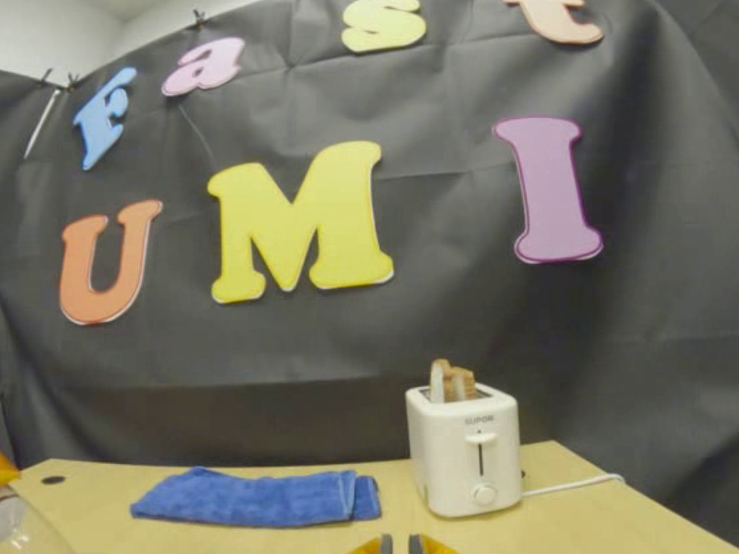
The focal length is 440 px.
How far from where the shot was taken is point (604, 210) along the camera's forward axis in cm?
70.1

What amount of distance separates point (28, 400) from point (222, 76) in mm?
1155

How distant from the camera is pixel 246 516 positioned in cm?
49.8

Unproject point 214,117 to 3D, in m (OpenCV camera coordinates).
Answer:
(-0.372, -0.466, 0.965)

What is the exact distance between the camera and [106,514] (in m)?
0.511

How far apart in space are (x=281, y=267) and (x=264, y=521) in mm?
522

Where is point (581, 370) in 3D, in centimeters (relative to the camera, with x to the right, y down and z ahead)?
(38.7, 17.5, 71.0)

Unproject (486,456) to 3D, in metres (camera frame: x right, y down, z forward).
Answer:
(0.142, 0.239, 0.468)

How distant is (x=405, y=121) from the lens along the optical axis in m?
0.845

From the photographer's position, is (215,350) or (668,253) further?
(215,350)

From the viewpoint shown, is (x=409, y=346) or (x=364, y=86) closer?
(x=409, y=346)

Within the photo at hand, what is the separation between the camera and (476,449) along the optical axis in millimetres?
469

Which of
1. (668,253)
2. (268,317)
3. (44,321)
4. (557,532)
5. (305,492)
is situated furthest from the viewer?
(44,321)

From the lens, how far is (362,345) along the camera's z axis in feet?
2.531

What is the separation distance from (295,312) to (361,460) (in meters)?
0.348

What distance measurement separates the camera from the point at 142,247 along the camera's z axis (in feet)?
3.033

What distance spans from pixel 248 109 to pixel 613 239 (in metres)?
0.836

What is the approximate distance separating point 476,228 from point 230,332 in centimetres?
51.6

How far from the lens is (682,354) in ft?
2.045

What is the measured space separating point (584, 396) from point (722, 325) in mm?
313

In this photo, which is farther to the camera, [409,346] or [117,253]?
[117,253]

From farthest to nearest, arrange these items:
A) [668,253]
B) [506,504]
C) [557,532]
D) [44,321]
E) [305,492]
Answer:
[44,321]
[668,253]
[305,492]
[506,504]
[557,532]

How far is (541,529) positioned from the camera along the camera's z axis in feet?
1.305
